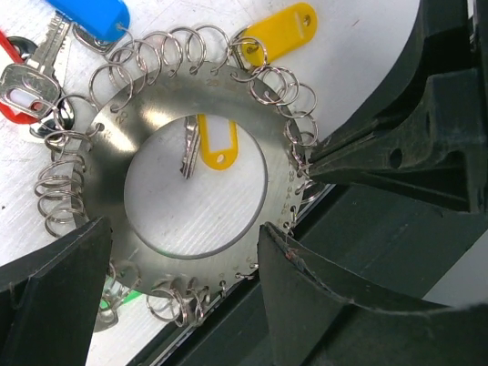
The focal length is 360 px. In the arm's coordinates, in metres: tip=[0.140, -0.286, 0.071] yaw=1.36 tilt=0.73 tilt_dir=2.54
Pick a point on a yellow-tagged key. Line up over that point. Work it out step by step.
Yellow-tagged key: pixel (219, 132)
Spot straight below the gripper: (156, 196)
Gap right in the picture: about 0.035 m
Gap up in the picture: about 0.035 m
Picture right, in the arm's axes = (cos(yaw), sin(yaw)) = (cos(1.36), sin(1.36)) = (0.209, 0.978)
Picture up, in the arm's axes = (-sin(yaw), cos(yaw)) = (-0.978, 0.209)
Move = gap right * picture right + gap up * picture up = 0.035 * (0.209, 0.978) + 0.035 * (-0.978, 0.209) = (-0.027, 0.042) m
Goal = tip + move = (0.140, -0.286) + (-0.027, 0.042) = (0.113, -0.244) m
Distance to move = sqrt((-0.027)^2 + 0.042^2) = 0.050 m
Lined up before the move (within 0.02 m)? 0.050 >= 0.02, so no
